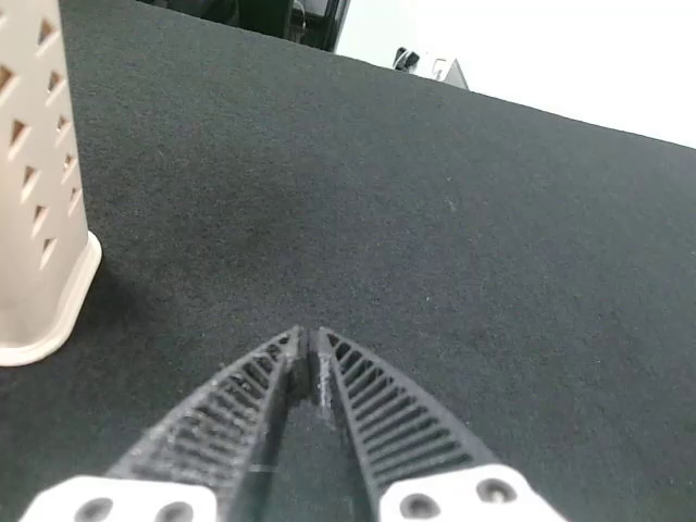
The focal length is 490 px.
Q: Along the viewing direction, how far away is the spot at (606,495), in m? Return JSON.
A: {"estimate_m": 0.221}
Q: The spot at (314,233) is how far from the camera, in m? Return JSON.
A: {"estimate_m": 0.279}
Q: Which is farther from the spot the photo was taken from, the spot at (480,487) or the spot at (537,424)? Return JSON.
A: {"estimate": "spot at (537,424)"}
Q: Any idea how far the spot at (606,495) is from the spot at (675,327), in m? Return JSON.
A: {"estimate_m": 0.135}
